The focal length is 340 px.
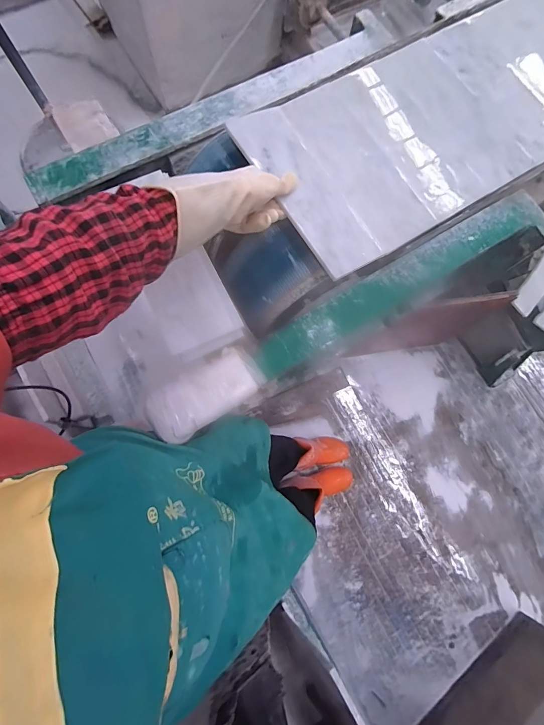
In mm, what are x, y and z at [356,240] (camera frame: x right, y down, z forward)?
(124, -181, 509)

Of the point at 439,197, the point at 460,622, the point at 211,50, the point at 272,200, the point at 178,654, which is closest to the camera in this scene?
the point at 178,654

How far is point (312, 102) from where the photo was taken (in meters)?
0.564

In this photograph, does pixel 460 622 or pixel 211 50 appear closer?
pixel 460 622

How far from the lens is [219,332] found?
1.719 feet

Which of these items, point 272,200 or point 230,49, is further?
point 230,49

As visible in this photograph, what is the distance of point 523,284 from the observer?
35.67 inches

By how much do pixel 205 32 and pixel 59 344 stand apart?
4.722 feet

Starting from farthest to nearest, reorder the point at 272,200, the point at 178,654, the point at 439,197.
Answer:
the point at 439,197, the point at 272,200, the point at 178,654

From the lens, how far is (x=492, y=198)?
56.6 centimetres

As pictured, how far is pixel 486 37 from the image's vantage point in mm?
604

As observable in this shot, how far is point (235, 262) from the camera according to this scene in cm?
57.5

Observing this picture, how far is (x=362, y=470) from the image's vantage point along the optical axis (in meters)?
1.171

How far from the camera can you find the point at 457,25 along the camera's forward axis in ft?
1.993

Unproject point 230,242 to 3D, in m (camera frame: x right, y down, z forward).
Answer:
(-0.071, -0.207, 0.591)

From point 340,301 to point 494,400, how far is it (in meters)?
1.015

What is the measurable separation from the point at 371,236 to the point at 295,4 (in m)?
1.251

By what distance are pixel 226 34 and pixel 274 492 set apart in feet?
5.016

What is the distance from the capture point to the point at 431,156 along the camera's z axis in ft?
1.845

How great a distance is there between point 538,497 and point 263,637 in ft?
3.362

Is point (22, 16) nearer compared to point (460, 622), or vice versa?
point (460, 622)

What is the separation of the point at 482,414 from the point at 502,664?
0.726 metres

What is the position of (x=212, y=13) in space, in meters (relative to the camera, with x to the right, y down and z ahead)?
(-0.198, -1.166, 1.147)
